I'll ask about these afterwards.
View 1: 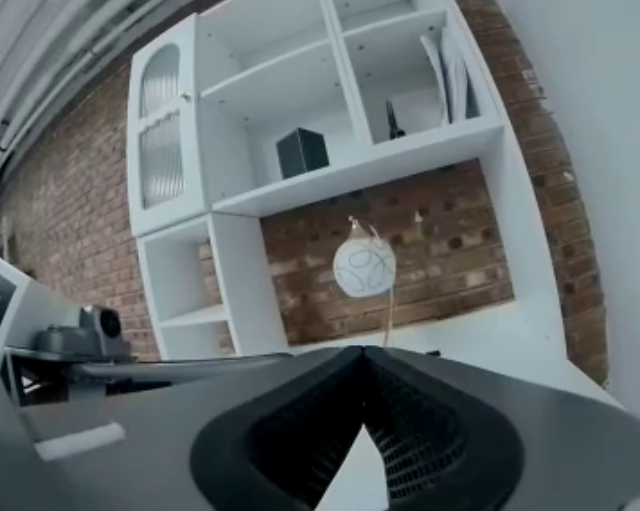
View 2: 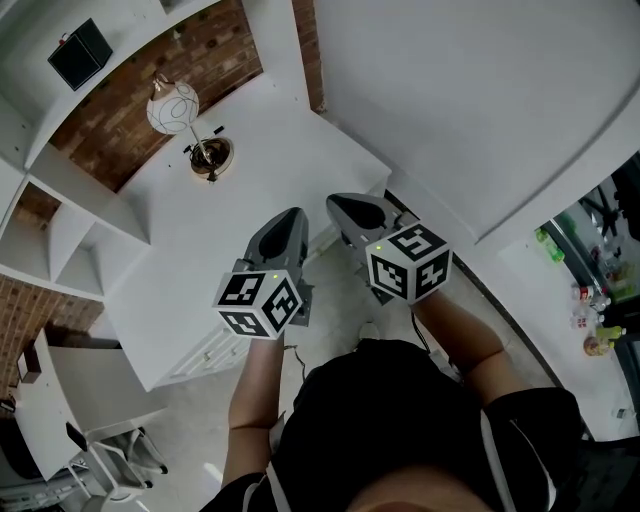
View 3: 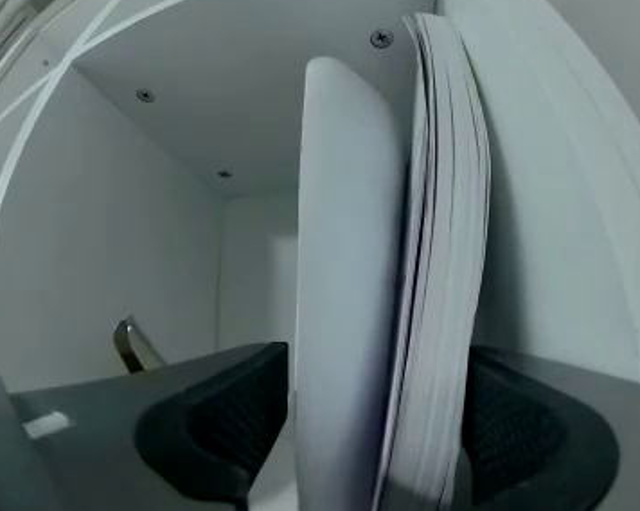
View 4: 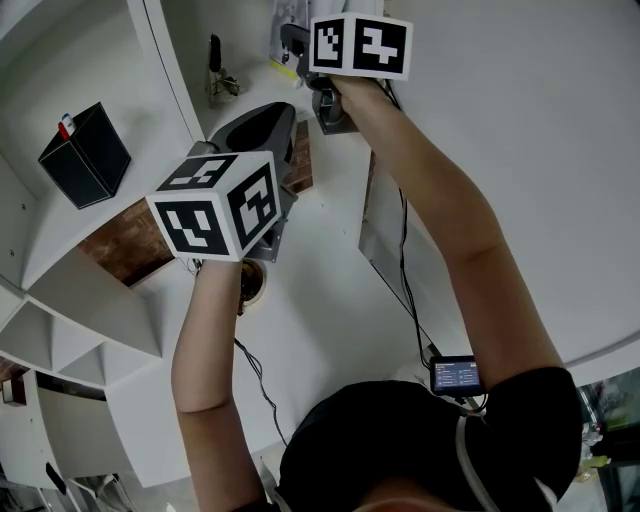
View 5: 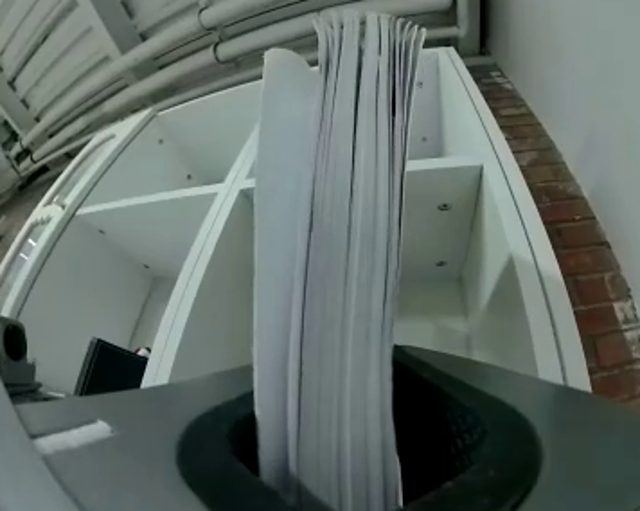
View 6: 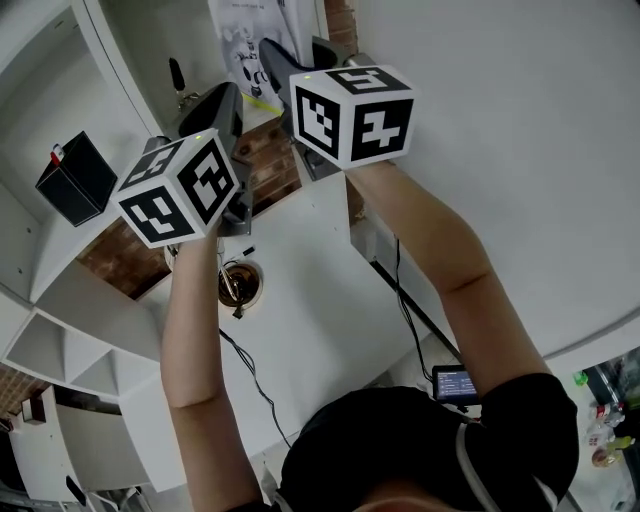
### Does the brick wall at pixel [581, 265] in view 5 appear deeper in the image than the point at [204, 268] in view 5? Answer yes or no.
Yes

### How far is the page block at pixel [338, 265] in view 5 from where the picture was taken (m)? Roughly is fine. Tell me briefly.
Somewhere near 0.08 m.

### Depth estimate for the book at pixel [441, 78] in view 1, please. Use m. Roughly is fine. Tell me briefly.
That's 0.48 m.

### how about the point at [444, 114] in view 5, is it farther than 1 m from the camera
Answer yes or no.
No

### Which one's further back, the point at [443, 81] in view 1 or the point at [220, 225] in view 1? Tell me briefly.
It's the point at [220, 225] in view 1.

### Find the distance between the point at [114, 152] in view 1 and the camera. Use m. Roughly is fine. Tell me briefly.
About 1.26 m.

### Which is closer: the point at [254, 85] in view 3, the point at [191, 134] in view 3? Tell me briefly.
The point at [254, 85] in view 3, it seems.

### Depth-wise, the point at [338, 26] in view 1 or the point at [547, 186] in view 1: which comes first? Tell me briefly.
Going with the point at [338, 26] in view 1.

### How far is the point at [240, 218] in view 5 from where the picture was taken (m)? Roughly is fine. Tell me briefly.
0.30 m or so.

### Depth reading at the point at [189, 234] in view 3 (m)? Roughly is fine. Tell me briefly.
0.29 m.

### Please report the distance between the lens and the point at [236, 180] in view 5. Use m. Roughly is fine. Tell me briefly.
The depth is 0.31 m.

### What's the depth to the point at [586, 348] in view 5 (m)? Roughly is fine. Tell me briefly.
About 0.32 m from the camera.

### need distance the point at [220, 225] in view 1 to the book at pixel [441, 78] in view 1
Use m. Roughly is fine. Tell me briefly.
Approximately 0.64 m.

